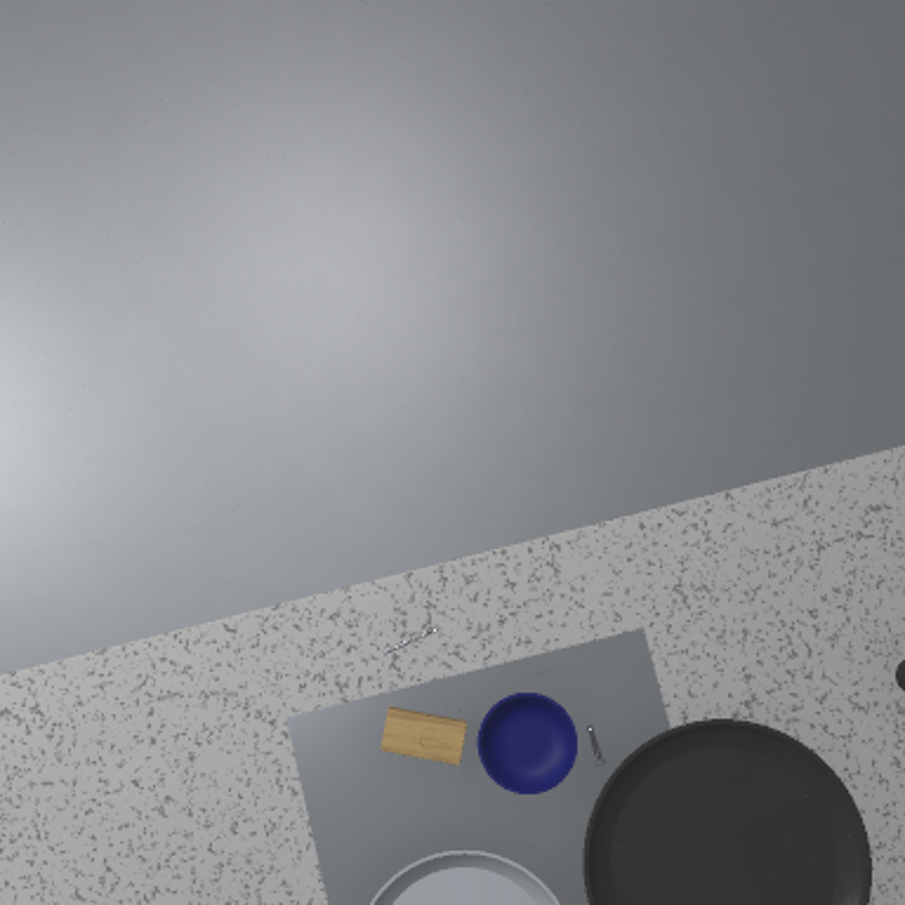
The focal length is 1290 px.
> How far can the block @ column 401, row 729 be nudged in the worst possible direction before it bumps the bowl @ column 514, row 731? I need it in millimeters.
11
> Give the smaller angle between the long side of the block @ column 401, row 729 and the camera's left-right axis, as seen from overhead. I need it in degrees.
10
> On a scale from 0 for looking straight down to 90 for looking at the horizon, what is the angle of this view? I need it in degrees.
8
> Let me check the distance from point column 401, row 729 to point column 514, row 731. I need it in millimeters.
100
